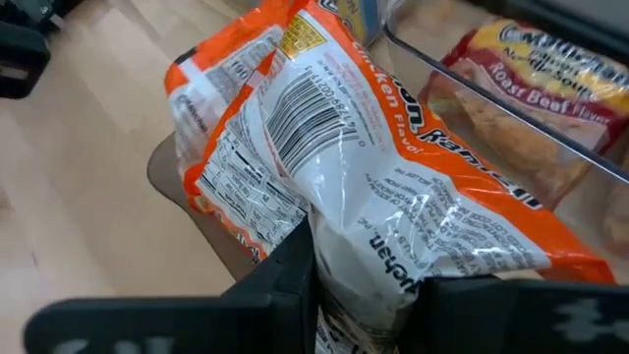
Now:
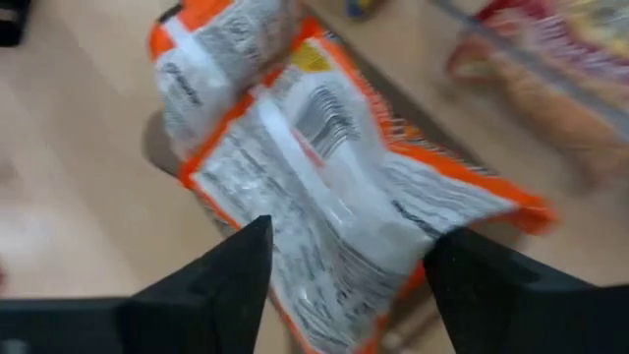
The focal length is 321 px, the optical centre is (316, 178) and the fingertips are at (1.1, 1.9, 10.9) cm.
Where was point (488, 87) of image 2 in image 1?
[456, 120]
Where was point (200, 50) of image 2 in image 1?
[209, 85]
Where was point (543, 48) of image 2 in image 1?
[495, 88]
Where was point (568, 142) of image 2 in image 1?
[524, 163]
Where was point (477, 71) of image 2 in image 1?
[447, 108]
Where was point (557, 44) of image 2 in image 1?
[505, 85]
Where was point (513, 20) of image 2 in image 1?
[470, 66]
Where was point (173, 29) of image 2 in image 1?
[187, 68]
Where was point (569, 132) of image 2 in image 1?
[524, 154]
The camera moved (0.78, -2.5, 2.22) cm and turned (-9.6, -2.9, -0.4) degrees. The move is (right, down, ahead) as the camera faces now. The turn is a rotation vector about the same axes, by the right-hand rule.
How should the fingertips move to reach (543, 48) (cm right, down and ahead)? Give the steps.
In image 1: (495, 88)
Lens distortion: small
With the camera's turn undone = (495, 88) rotated by (9.6, 2.9, 0.4) degrees = (531, 24)
Parallax in y = 24 − 48 = -24 px
Pixels from centre = 24 − 178 = -154 px
Depth = (focal length × move down − pixels from centre × move ahead) ÷ parallax = (321 × (-2.5) − (-154) × 2.22) ÷ (-24) = (-802.5 − (-341.88)) ÷ (-24) = -460.62 ÷ (-24) = 19.2 cm
Right of the camera ≈ 13.8 cm
Down from the camera ≈ -7.9 cm
Offset = (right, down, depth) − fingertips = (13.8, -7.9, 19.2) − (1.1, 1.9, 10.9) = (12.7, -9.8, 8.3) cm
If I closed now, would that point be between the fingertips? no
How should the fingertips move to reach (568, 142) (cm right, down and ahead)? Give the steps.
In image 1: (524, 163)
Lens distortion: small
With the camera's turn undone = (524, 163) rotated by (9.6, 2.9, 0.4) degrees = (553, 108)
Parallax in y = 108 − 142 = -34 px
Pixels from centre = 108 − 178 = -70 px
Depth = (focal length × move down − pixels from centre × move ahead) ÷ parallax = (321 × (-2.5) − (-70) × 2.22) ÷ (-34) = (-802.5 − (-155.4)) ÷ (-34) = -647.1 ÷ (-34) = 19.0 cm
Right of the camera ≈ 15.2 cm
Down from the camera ≈ -2.2 cm
Offset = (right, down, depth) − fingertips = (15.2, -2.2, 19.0) − (1.1, 1.9, 10.9) = (14.1, -4.1, 8.1) cm
If I closed now, would that point be between the fingertips? no
